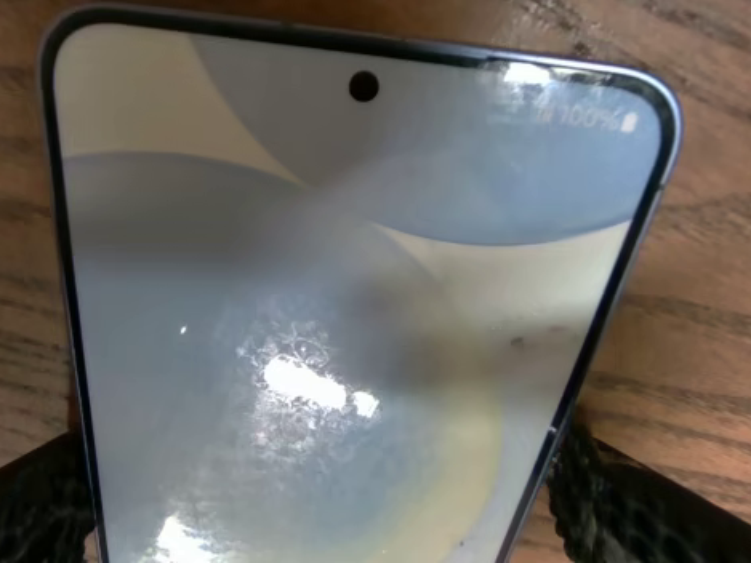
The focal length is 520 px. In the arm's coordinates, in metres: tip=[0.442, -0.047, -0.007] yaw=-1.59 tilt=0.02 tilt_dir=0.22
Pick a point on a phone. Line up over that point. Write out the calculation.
Phone: pixel (354, 203)
Where the gripper would land: (327, 460)
Offset right in the picture ~ 0.003 m
Offset up in the picture ~ 0.051 m
Picture right, in the arm's axes = (cos(yaw), sin(yaw)) = (cos(-1.59), sin(-1.59)) = (-0.019, -1.000)
Picture up, in the arm's axes = (-sin(yaw), cos(yaw)) = (1.000, -0.019)
Move = offset right * picture right + offset up * picture up = 0.003 * (-0.019, -1.000) + 0.051 * (1.000, -0.019) = (0.051, -0.004) m
New position = tip + move = (0.442, -0.047) + (0.051, -0.004) = (0.493, -0.051) m
Length of the move = sqrt(0.051**2 + (-0.004)**2) = 0.051 m
Lined up before moving (within 0.02 m)? 0.051 >= 0.02, so no
